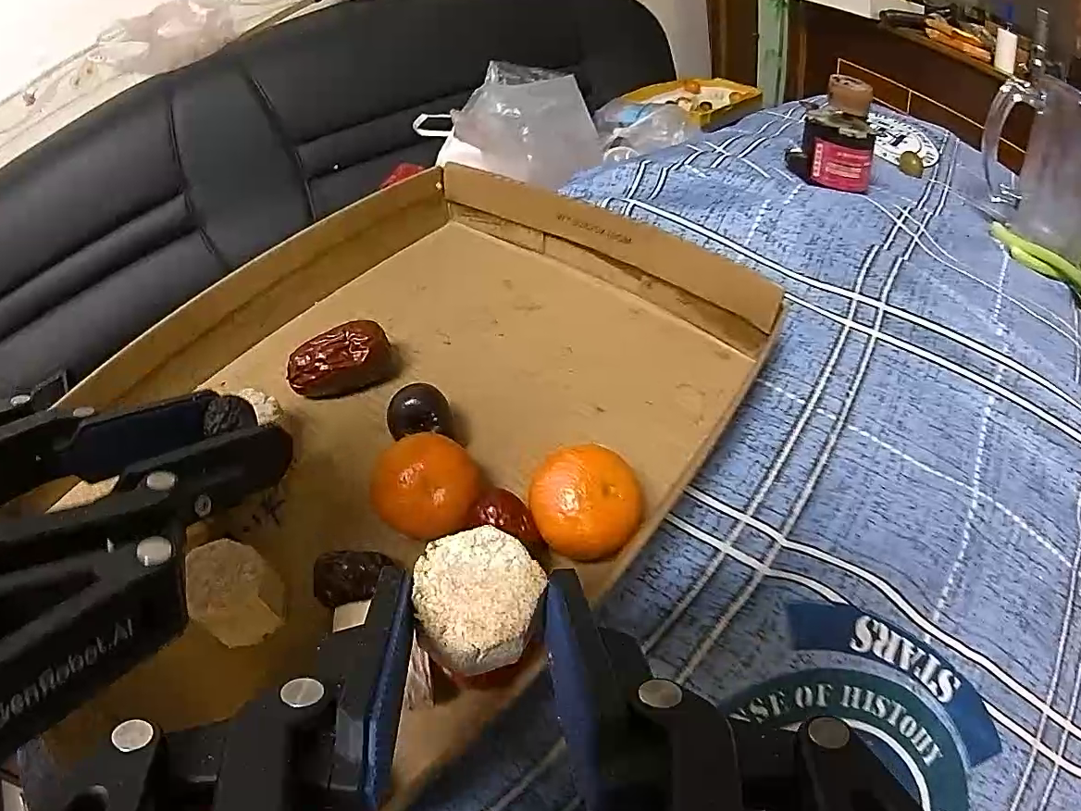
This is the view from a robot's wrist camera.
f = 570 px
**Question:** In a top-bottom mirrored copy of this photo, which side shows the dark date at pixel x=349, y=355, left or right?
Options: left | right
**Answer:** left

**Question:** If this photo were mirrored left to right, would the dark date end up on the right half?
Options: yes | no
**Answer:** yes

